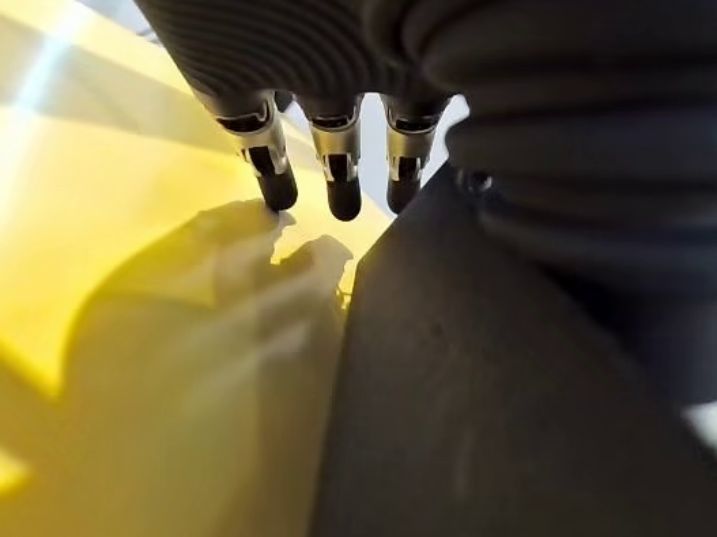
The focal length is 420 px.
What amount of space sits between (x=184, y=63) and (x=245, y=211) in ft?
0.214

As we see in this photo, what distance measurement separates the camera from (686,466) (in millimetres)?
35

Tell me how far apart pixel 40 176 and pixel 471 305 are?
9.3 cm

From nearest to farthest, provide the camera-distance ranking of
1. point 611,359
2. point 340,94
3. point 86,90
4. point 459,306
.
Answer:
point 611,359
point 459,306
point 340,94
point 86,90

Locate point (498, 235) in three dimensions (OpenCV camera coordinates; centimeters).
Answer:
(2.2, -0.5, 6.7)

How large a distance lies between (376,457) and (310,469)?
3.2cm

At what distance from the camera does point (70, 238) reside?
8.8 cm

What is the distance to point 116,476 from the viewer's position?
0.062 meters

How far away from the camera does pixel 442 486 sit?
5.0 centimetres

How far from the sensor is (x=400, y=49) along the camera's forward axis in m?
0.069

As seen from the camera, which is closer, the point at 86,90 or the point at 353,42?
the point at 353,42

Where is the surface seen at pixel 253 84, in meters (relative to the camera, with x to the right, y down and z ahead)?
(-0.022, -0.039, 0.096)

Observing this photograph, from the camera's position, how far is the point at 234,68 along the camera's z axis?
0.090 metres

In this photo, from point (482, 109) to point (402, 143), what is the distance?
76mm

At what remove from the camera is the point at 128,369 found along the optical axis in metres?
0.076

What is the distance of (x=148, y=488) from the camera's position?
64 mm

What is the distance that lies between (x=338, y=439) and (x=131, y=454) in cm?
3.3

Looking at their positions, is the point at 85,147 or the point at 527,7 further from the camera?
the point at 85,147

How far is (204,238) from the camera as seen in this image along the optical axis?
0.123m

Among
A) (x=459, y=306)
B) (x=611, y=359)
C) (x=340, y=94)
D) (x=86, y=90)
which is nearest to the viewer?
(x=611, y=359)

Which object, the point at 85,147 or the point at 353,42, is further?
the point at 85,147

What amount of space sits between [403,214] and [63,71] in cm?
10.6

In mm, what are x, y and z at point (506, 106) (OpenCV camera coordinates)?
(20, -22, 60)
